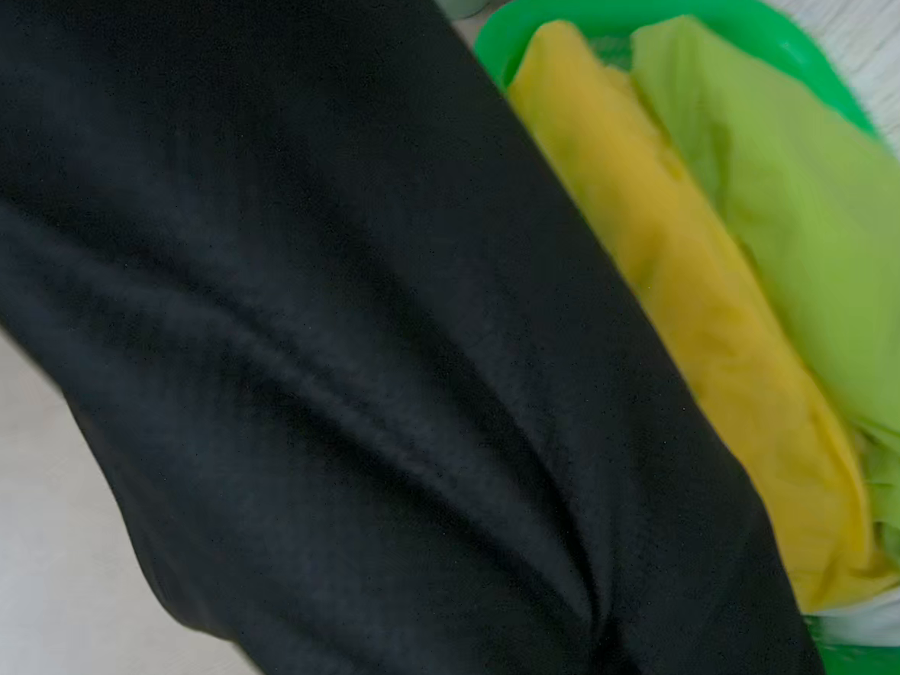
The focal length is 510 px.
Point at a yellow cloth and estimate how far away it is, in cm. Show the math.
Pixel: (656, 224)
Endpoints: (542, 28), (868, 597)
Apparent size = √((868 - 542)² + (597 - 28)²) = 656 px
Real size ≈ 31.1 cm
Depth = focal length · real size / apparent size = 510 · 31.1 / 656 = 24.2 cm
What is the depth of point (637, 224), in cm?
23.5
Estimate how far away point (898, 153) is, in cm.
34.2
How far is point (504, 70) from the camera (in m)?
0.27
